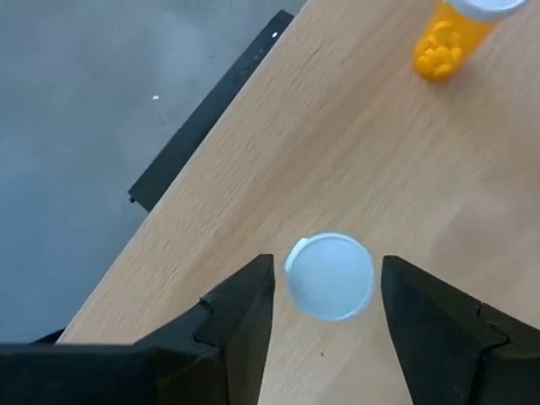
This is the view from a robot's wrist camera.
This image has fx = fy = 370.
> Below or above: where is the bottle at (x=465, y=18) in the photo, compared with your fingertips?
above
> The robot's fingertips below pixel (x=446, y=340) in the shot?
no
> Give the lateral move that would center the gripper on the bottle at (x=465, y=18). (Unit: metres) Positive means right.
+0.046
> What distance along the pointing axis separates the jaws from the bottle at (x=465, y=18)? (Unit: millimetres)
44
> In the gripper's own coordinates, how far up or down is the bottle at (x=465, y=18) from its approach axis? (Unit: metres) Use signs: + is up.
+0.074
